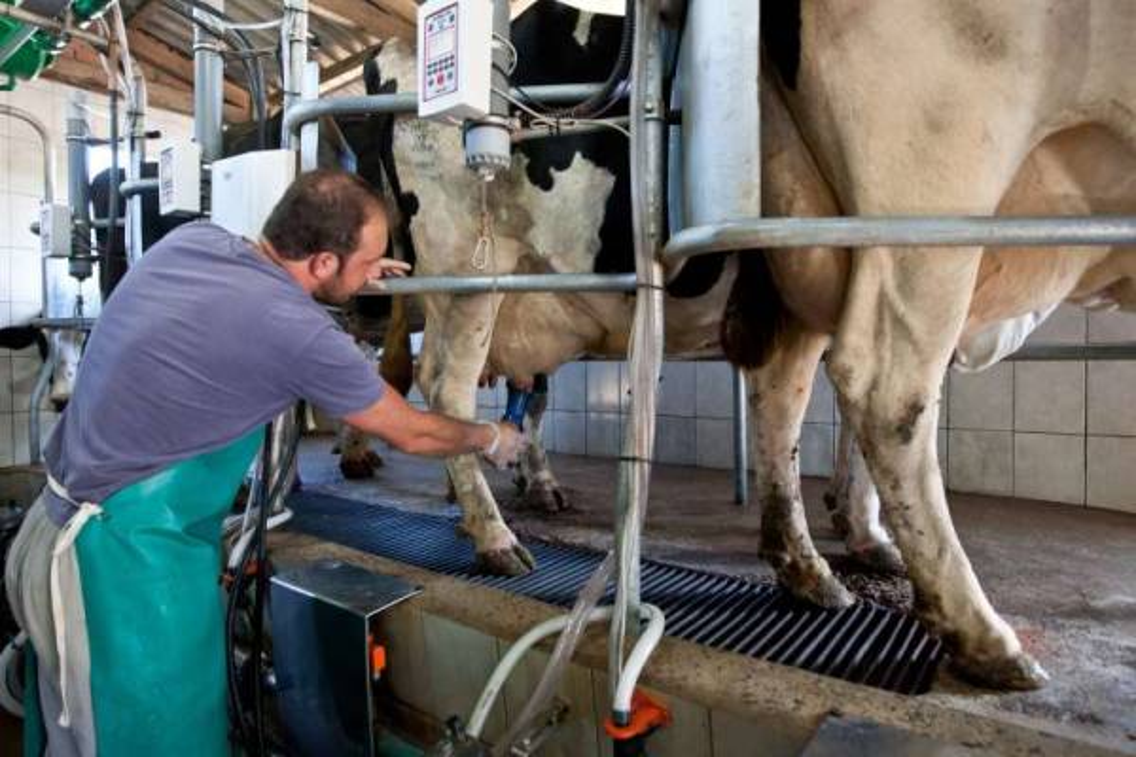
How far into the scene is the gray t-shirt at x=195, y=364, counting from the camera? 1.49 meters
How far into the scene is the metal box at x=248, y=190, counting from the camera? 2.16 meters
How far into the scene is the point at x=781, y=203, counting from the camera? 1.83 meters
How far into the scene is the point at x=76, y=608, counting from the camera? 1.50 meters
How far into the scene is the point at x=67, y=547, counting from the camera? 1.49 meters
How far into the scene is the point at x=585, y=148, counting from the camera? 2.32 meters
